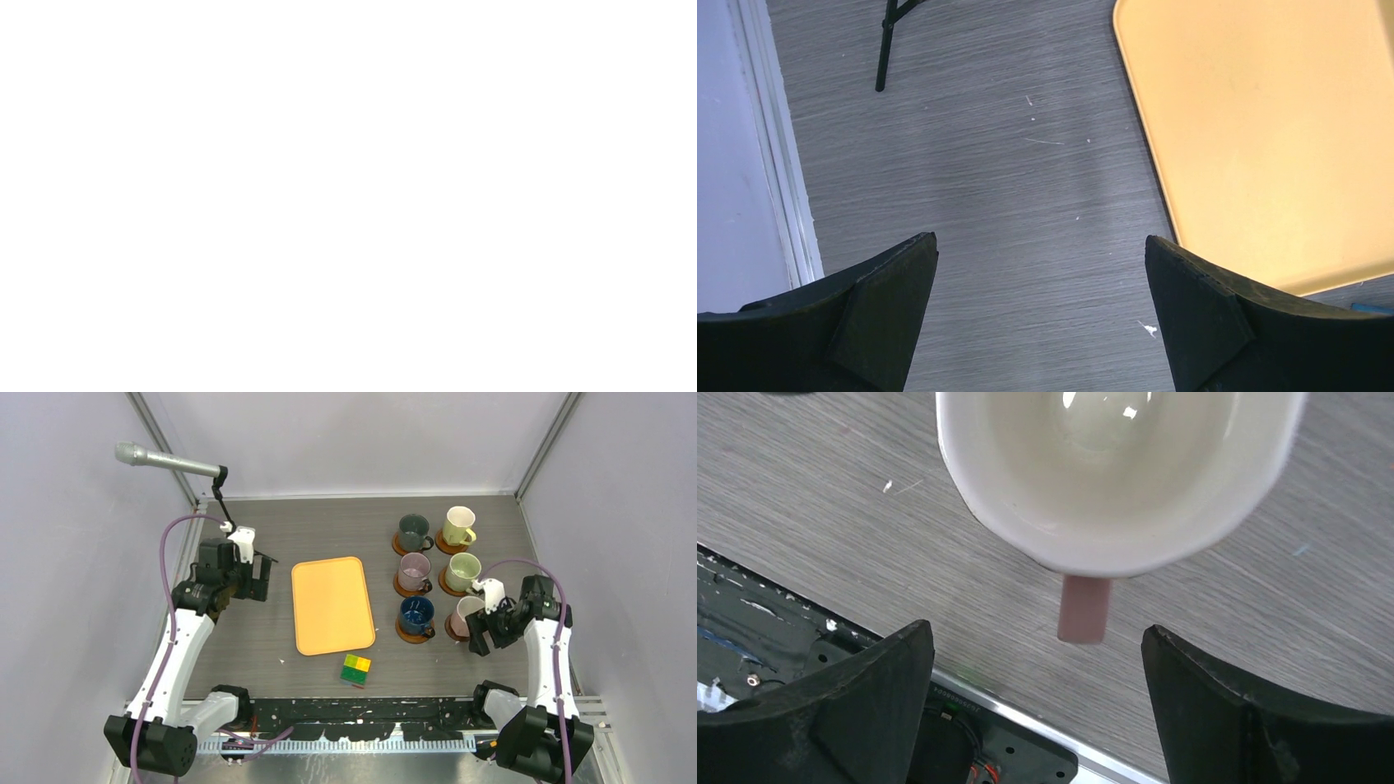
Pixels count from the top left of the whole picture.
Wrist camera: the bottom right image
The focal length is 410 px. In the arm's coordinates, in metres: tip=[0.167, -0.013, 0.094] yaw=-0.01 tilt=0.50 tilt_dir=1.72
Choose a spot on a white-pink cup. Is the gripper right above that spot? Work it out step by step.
White-pink cup: at (1117, 445)
Spot straight below the gripper: (1052, 556)
Error right in the picture ≈ 0.031 m
Error up in the picture ≈ 0.060 m
Picture right, in the arm's axes = (cos(yaw), sin(yaw)) = (cos(-0.01), sin(-0.01)) = (1.000, -0.010)
Picture up, in the arm's axes = (-sin(yaw), cos(yaw)) = (0.010, 1.000)
Move = error right × picture right + error up × picture up = 0.031 × (1.000, -0.010) + 0.060 × (0.010, 1.000) = (0.032, 0.060) m
Target = tip + move = (0.167, -0.013) + (0.032, 0.060) = (0.199, 0.047) m
Distance to move = √(0.032² + 0.060²) = 0.068 m
Lined up (within 0.02 m)? 0.068 ≥ 0.02, so no
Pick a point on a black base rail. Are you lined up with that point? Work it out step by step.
Black base rail: at (735, 634)
Spot straight below the gripper: (1052, 556)
Error right in the picture ≈ -0.219 m
Error up in the picture ≈ -0.065 m
Picture right, in the arm's axes = (cos(yaw), sin(yaw)) = (cos(-0.01), sin(-0.01)) = (1.000, -0.010)
Picture up, in the arm's axes = (-sin(yaw), cos(yaw)) = (0.010, 1.000)
Move = error right × picture right + error up × picture up = -0.219 × (1.000, -0.010) + (-0.065) × (0.010, 1.000) = (-0.220, -0.063) m
Target = tip + move = (0.167, -0.013) + (-0.220, -0.063) = (-0.053, -0.076) m
Distance to move = √((-0.220)² + (-0.063)²) = 0.229 m
Lined up (within 0.02 m)? 0.229 ≥ 0.02, so no
